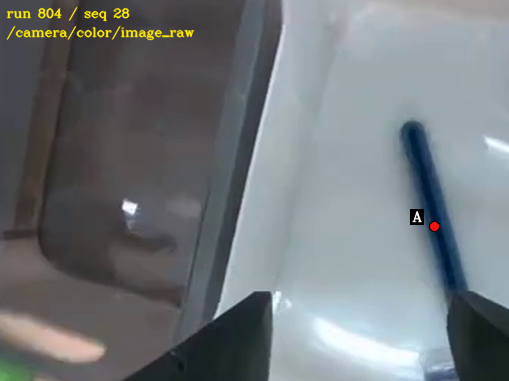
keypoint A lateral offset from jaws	4 centimeters right
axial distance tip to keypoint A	10 centimeters
